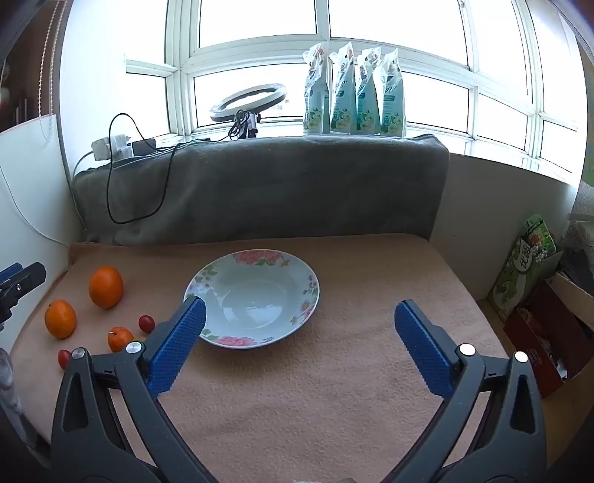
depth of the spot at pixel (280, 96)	55.7 centimeters
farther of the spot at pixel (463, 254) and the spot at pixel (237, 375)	The spot at pixel (463, 254)
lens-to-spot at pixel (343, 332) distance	25.3 centimeters
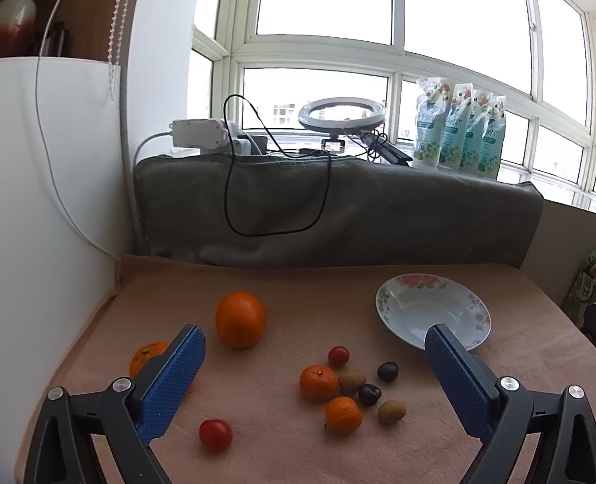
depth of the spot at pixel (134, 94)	38.0 centimeters
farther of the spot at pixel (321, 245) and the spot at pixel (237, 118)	The spot at pixel (237, 118)
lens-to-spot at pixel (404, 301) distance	38.9 centimeters
